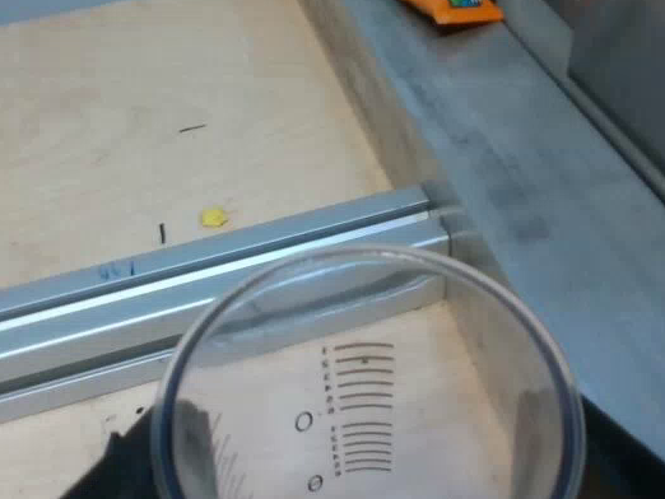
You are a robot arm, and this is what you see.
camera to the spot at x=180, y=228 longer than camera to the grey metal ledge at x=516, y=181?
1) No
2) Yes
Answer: 2) Yes
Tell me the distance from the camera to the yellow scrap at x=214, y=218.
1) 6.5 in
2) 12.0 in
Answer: 2) 12.0 in
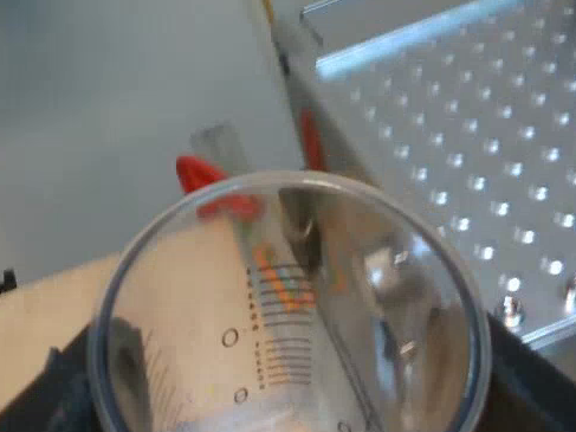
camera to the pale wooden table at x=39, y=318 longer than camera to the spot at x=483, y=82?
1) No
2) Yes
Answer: 2) Yes
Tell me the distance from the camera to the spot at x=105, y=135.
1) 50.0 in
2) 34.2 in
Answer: 1) 50.0 in
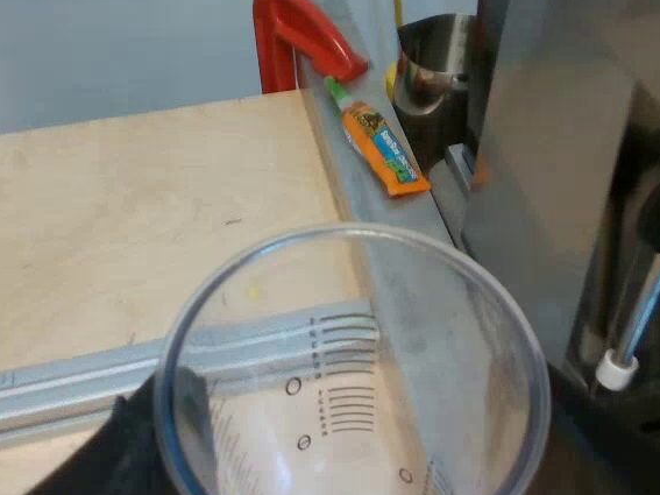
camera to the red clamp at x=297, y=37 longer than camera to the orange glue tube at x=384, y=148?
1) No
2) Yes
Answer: 2) Yes
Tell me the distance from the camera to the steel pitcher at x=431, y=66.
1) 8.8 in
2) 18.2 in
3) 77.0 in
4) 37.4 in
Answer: 2) 18.2 in
